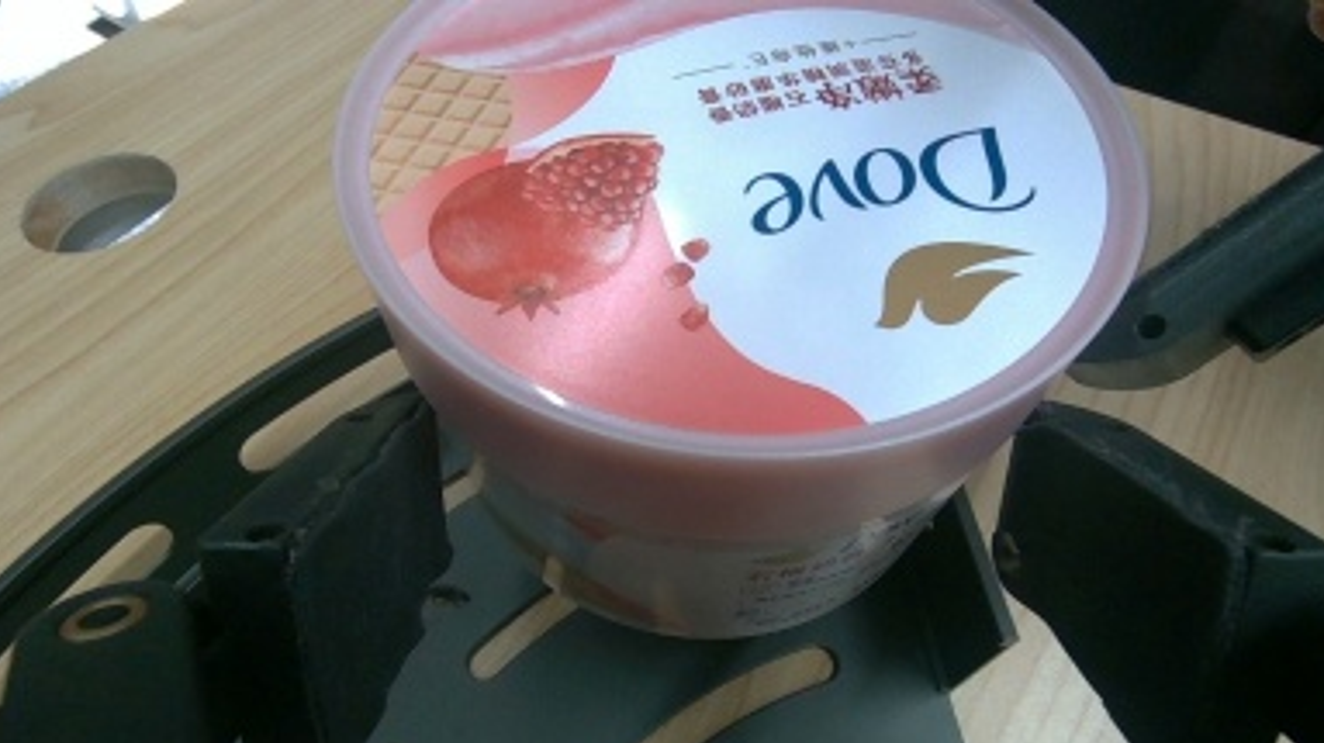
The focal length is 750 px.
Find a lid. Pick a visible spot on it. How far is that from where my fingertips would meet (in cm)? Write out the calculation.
Where the fingertips would meet: pixel (717, 465), depth: about 11.4 cm
Lid: pixel (782, 233), depth: about 7.3 cm
Forward = object depth - fingertip depth = 7.3 - 11.4 = -4.1 cm
Right of the fingertips: about 0.3 cm
Down from the fingertips: about -2.5 cm
Distance = sqrt(forward^2 + right^2 + down^2) = sqrt((-4.1)^2 + 0.3^2 + (-2.5)^2) = 4.8 cm
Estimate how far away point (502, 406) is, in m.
0.065
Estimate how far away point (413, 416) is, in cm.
8.8
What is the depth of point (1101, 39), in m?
0.948
